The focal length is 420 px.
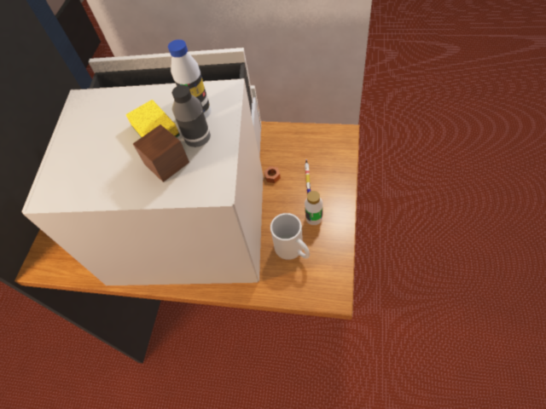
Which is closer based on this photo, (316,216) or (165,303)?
(316,216)

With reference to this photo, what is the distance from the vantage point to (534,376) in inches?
63.33

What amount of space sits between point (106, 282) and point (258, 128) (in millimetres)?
563

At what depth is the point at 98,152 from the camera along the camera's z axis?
78.1 centimetres

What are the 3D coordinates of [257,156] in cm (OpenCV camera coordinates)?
(-3.9, -11.8, 101.9)

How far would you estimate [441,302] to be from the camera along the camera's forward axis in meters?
1.796

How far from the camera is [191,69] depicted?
710 millimetres

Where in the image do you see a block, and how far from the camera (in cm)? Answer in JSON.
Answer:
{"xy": [161, 152], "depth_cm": 68.6}

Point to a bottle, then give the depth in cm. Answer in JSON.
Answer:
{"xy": [188, 73], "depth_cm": 71.0}

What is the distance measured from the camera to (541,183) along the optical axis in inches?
81.20

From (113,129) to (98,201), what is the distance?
16.9cm

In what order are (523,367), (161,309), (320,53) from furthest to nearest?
1. (161,309)
2. (523,367)
3. (320,53)

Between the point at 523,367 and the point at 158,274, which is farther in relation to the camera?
the point at 523,367

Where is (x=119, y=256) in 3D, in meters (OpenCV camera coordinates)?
(-0.317, 0.106, 0.858)

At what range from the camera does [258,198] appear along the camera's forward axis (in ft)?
3.298

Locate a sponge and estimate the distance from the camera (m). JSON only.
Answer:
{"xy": [150, 119], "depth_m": 0.771}

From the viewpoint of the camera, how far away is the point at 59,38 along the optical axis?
2.265 meters

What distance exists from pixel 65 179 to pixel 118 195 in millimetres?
116

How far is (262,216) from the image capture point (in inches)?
41.81

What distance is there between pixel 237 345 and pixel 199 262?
1.024 metres
